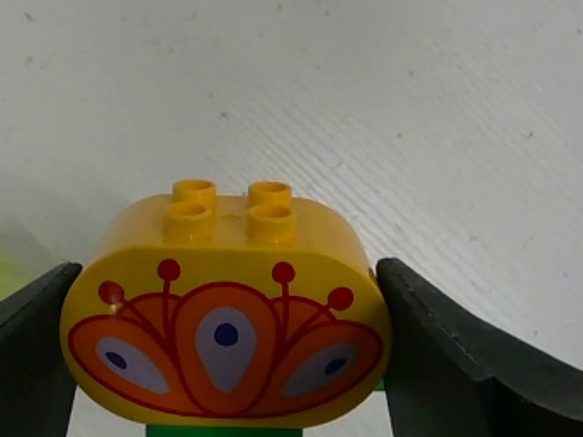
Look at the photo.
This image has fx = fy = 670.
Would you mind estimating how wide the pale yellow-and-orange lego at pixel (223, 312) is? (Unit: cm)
5.9
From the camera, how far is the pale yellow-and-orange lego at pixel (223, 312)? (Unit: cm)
12.2
